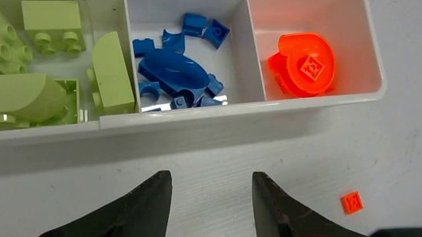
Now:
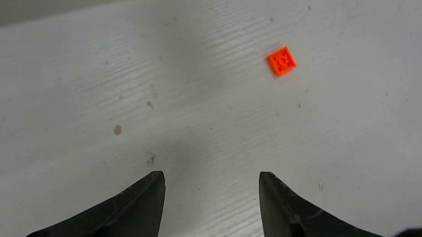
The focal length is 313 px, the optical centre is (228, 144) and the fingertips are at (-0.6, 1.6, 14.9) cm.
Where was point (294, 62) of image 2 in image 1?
[361, 204]
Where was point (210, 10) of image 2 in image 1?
[306, 157]
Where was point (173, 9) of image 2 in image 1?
[280, 153]
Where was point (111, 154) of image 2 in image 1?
out of view
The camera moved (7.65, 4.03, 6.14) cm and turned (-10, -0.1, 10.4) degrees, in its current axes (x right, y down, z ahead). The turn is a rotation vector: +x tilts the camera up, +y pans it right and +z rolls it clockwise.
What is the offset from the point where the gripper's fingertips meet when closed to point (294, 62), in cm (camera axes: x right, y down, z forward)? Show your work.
In image 1: (361, 204)
Lens distortion: small
Without the rotation = (361, 204) rotated by (10, 0.1, -10.4) degrees = (364, 124)
Shift in x = 364 - 294 = 70 px
Pixels from centre = 364 - 228 = 136 px
Depth = (focal length * move right - pixels from centre * move ahead) / shift = (313 * 7.65 - 136 * 6.14) / 70 = (2394.45 - 835.04) / 70 = 1559.41 / 70 = 22.3 cm
Right of the camera = (x - centre x) * depth / focal length = (294 - 228) * 22.3 / 313 = 4.7 cm
Down from the camera = (y - centre y) * depth / focal length = (62 - 144) * 22.3 / 313 = -5.8 cm
Offset = (right, down, depth) - fingertips = (4.7, -5.8, 22.3) - (-0.6, 1.6, 14.9) = (5.3, -7.4, 7.4) cm
Would closing now pinch that exact spot? no
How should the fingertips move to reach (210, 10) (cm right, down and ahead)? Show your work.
In image 1: (306, 157)
Lens distortion: small
Without the rotation = (306, 157) rotated by (10, 0.1, -10.4) degrees = (304, 88)
Shift in x = 304 - 210 = 94 px
Pixels from centre = 304 - 228 = 76 px
Depth = (focal length * move right - pixels from centre * move ahead) / shift = (313 * 7.65 - 76 * 6.14) / 94 = (2394.45 - 466.64) / 94 = 1927.81 / 94 = 20.5 cm
Right of the camera = (x - centre x) * depth / focal length = (210 - 228) * 20.5 / 313 = -1.2 cm
Down from the camera = (y - centre y) * depth / focal length = (10 - 144) * 20.5 / 313 = -8.8 cm
Offset = (right, down, depth) - fingertips = (-1.2, -8.8, 20.5) - (-0.6, 1.6, 14.9) = (-0.6, -10.4, 5.6) cm
Would closing now pinch that exact spot? no
